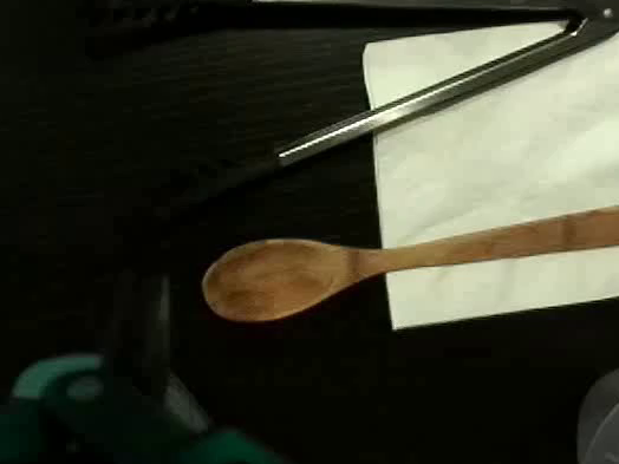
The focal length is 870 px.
### I want to know how far the spot at <235, 312> is from the camera. [inches] No need to be exact. Number only.
19

### Estimate the real-world distance between the spot at <235, 312> and the spot at <347, 377>. [inches] No need to be exact. Number only.
3

### Give the depth of the spot at <347, 377> relative to the camera. [inches] No need to be exact. Number only.
20

### How much more depth does the spot at <523, 398> have than the spot at <86, 59>? [inches] No need to be exact. Number only.
3

### Distance of the spot at <220, 181> from the lens? [inches] No need to be exact. Number only.
19

